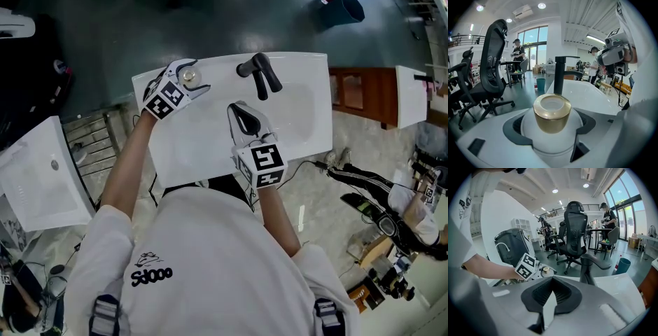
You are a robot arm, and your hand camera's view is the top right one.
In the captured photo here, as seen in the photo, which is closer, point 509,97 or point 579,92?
point 579,92

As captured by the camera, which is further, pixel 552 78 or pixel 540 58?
pixel 540 58

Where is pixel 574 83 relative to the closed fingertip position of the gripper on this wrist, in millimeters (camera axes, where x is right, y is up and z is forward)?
(198, 60, 316)

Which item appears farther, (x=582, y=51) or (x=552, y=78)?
(x=582, y=51)

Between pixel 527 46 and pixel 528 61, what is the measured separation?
3593 mm

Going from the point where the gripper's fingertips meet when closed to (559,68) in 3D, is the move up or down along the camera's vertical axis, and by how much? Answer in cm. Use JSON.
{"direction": "up", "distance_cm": 11.0}

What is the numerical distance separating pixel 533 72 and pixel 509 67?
89.06 inches

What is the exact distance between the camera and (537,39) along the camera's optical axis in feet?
9.93

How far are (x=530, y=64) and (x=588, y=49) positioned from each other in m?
4.67

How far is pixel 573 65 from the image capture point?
122.86 inches

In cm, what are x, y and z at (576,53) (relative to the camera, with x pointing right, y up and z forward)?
(171.8, 213.0, 282.3)

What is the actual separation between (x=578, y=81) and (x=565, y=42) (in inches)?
141.14

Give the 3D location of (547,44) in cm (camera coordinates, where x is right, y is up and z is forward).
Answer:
(-31.6, 276.5, 284.8)

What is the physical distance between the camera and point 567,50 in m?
2.86

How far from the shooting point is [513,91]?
3.355ft

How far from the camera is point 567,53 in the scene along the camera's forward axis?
115.01 inches

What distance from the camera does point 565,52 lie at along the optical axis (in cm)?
291.7

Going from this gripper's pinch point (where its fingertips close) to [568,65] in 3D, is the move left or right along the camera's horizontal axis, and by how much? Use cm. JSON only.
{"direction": "right", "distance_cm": 115.3}

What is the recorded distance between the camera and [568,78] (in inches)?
44.01

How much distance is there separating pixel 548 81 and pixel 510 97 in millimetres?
1305

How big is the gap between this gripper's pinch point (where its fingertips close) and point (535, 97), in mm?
904

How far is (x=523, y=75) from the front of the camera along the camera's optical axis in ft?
6.37

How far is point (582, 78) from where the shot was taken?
3190 millimetres

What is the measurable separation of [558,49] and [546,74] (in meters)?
1.84

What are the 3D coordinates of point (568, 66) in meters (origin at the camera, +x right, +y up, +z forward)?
(1.142, 1.216, 3.173)

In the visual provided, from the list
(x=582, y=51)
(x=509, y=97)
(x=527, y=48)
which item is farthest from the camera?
(x=527, y=48)

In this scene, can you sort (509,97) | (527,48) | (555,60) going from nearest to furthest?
1. (555,60)
2. (509,97)
3. (527,48)
